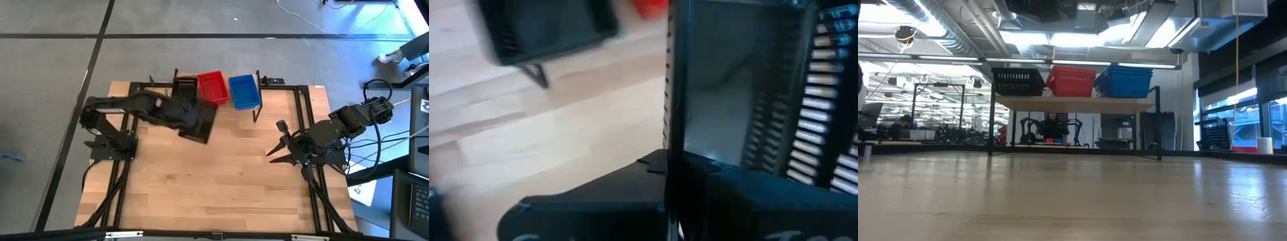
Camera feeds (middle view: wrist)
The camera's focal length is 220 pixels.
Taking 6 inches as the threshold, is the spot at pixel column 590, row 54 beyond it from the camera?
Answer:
yes
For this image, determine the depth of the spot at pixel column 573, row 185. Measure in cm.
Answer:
37.3 centimetres
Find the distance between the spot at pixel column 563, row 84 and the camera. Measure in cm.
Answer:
38.2 centimetres
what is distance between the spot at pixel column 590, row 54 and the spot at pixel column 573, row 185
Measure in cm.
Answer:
23.7 centimetres
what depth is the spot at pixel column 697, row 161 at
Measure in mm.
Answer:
82 millimetres
